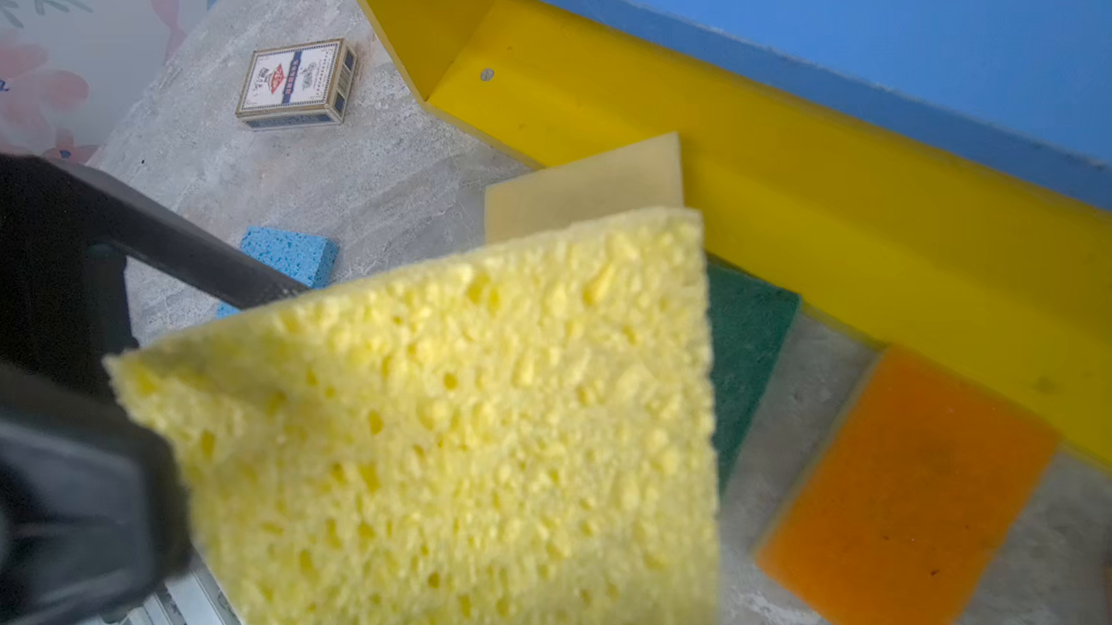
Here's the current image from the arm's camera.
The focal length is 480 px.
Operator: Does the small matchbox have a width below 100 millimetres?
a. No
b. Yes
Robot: b.
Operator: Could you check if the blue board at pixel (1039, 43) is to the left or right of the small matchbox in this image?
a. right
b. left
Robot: a.
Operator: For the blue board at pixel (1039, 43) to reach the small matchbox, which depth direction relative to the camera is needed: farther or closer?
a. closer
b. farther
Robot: b.
